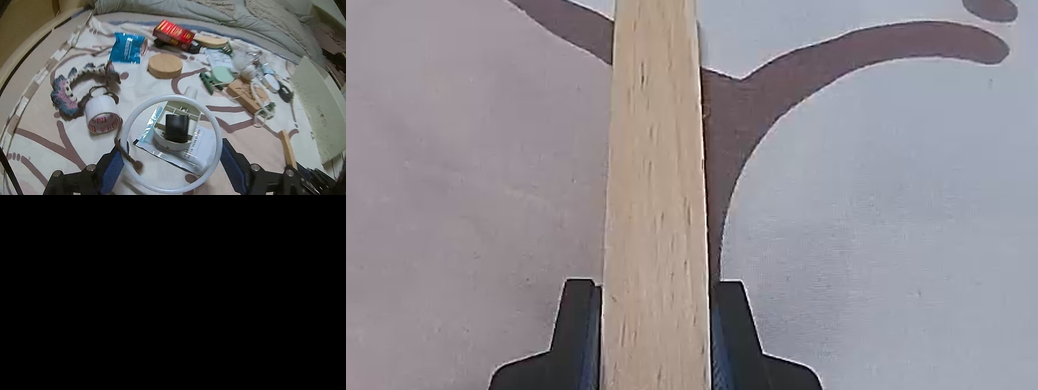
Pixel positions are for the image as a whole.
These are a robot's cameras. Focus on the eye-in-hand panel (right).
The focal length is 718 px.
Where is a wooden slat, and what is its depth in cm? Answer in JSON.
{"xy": [656, 208], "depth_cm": 11.8}
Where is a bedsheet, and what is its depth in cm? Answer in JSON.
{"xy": [996, 138], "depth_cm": 12.9}
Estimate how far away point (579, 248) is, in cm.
12.1
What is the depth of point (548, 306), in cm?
11.4
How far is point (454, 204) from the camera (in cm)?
12.9
